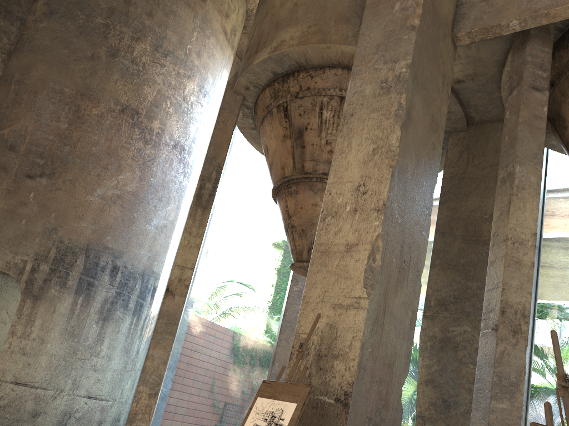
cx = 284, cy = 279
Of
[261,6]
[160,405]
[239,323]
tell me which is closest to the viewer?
[261,6]

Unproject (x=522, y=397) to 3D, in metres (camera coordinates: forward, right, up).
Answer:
(4.51, 2.19, -1.10)

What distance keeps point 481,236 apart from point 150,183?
256 inches

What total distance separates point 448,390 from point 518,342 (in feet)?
8.24

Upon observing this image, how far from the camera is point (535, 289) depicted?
7.41 meters

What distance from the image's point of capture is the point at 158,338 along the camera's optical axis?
23.4 ft

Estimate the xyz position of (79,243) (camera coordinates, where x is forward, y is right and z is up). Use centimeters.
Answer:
(899, -378, 65)

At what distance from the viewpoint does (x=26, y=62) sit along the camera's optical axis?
9.49 m

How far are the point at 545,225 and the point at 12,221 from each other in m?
41.8

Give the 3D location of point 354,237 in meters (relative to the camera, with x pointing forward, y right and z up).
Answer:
(4.13, 0.59, 0.35)

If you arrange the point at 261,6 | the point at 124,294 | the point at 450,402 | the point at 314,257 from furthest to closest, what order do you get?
the point at 124,294, the point at 261,6, the point at 450,402, the point at 314,257

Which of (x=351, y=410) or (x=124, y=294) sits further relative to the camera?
(x=124, y=294)

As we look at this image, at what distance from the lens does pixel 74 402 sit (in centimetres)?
881

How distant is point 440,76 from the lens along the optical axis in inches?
203

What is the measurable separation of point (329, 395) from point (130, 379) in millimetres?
7501

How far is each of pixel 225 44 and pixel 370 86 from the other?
882 centimetres

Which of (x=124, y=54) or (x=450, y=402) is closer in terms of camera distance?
(x=450, y=402)

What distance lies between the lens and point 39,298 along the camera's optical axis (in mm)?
8525

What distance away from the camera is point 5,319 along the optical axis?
8432 millimetres

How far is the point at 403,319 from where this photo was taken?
4.46 metres

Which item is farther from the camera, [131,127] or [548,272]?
[548,272]

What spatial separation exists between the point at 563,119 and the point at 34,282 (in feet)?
27.9

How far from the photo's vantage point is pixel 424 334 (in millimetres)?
7173
